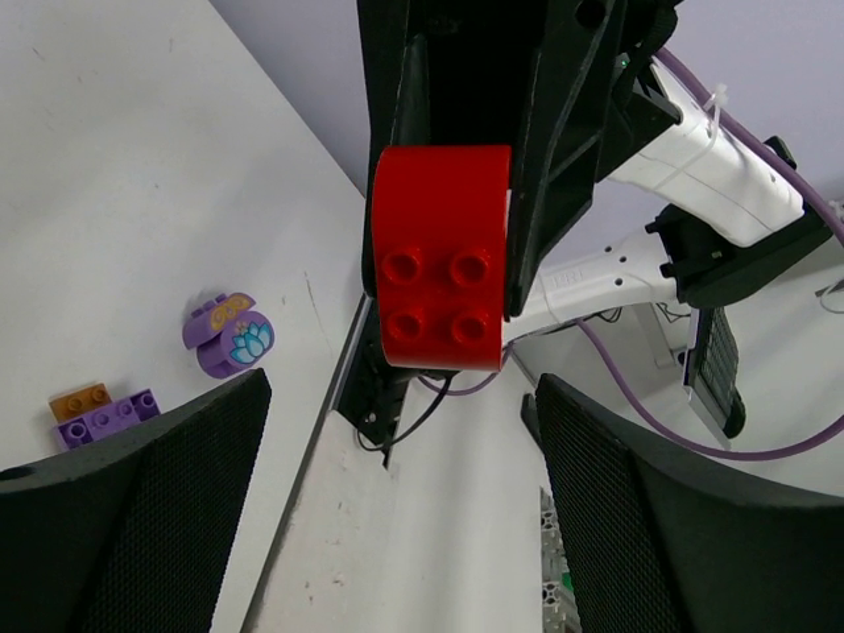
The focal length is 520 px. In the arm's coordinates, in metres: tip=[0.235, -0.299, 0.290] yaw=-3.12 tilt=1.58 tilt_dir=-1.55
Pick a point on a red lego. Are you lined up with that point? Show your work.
Red lego: at (442, 257)
Spot straight below the gripper: (1, 544)
Error right in the image: about -0.028 m (measured in the arm's xy plane; from this camera angle, the point appears right of the landing spot)
Error up in the image: about 0.006 m
Image right, in the arm's axes = (cos(yaw), sin(yaw)) = (cos(-3.12), sin(-3.12)) = (-1.000, -0.022)
Image up, in the arm's axes = (-sin(yaw), cos(yaw)) = (0.022, -1.000)
Move = error right * image right + error up * image up = -0.028 * (-1.000, -0.022) + 0.006 * (0.022, -1.000) = (0.028, -0.005) m
Target = tip + move = (0.235, -0.299) + (0.028, -0.005) = (0.263, -0.304) m
Length of the move = sqrt(0.028^2 + (-0.005)^2) = 0.028 m
Lined up (within 0.02 m)? 0.028 >= 0.02, so no
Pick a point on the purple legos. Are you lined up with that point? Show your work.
Purple legos: at (104, 410)
Spot straight below the gripper: (1, 544)
Error right in the image: about 0.010 m
Error up in the image: about 0.077 m
Image right, in the arm's axes = (cos(yaw), sin(yaw)) = (cos(-3.12), sin(-3.12)) = (-1.000, -0.022)
Image up, in the arm's axes = (-sin(yaw), cos(yaw)) = (0.022, -1.000)
Move = error right * image right + error up * image up = 0.010 * (-1.000, -0.022) + 0.077 * (0.022, -1.000) = (-0.008, -0.077) m
Target = tip + move = (0.235, -0.299) + (-0.008, -0.077) = (0.227, -0.376) m
Length of the move = sqrt((-0.008)^2 + (-0.077)^2) = 0.077 m
Lined up (within 0.02 m)? 0.077 >= 0.02, so no
